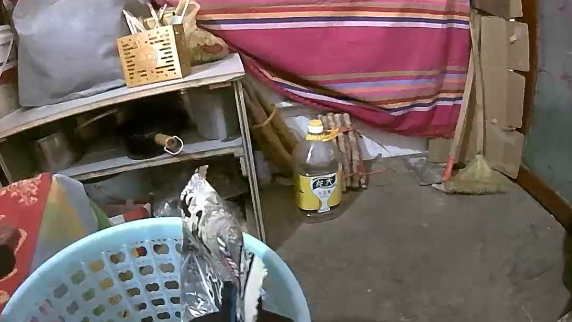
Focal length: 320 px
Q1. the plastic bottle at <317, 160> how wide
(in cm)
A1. 15.5 cm

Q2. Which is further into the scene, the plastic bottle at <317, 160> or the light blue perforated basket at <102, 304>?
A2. the plastic bottle

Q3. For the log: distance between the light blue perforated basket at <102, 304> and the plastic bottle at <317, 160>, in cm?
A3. 82.4 cm

